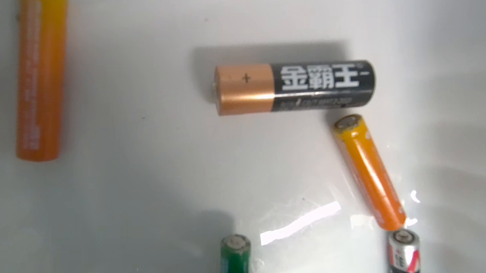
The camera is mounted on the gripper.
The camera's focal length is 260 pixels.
### How far does the black copper-ended battery at x=279, y=86 extend at its longest?
Around 4.7cm, longest side.

### Which sits closer to the camera, the black copper-ended battery at x=279, y=86 or the black-and-red battery at x=403, y=238, in this frame?
The nearer one is the black copper-ended battery.

### Guess how far the green battery at x=236, y=245 is from the lens.
The green battery at x=236, y=245 sits about 8.6cm away.

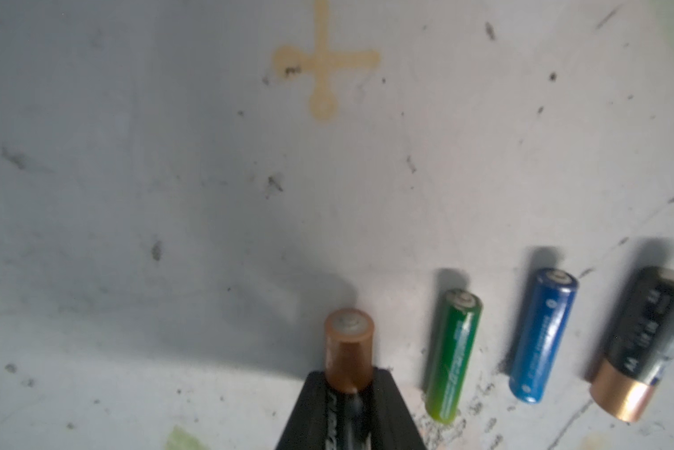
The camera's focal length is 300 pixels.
### How far does the green battery at x=462, y=305 extend at its longest?
Around 4.4cm, longest side.

### Guess how far the black copper-ended battery at x=666, y=298 is from the lens.
The black copper-ended battery at x=666, y=298 sits about 8.7cm away.

